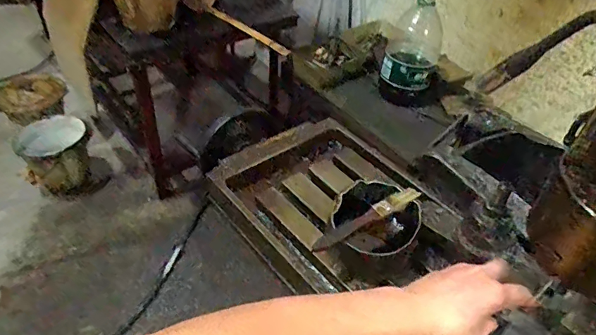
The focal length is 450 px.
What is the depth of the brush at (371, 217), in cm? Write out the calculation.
Opposite edges: (311, 249), (420, 192)
Actual size across the view ≈ 14.0 cm
Apparent size = √((420 − 311)² + (249 − 192)²) = 123 px
Distance = focal length × actual size ÷ apparent size = 450 × 14.0 ÷ 123 = 51.2 cm
